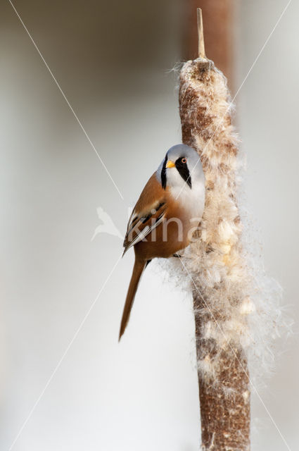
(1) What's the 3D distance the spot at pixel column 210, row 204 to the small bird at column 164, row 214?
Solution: 3.8 cm
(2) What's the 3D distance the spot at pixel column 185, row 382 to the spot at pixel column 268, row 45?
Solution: 31.3 cm
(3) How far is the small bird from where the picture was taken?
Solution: 48.9 cm
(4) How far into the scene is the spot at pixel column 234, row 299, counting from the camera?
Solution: 50.2 cm
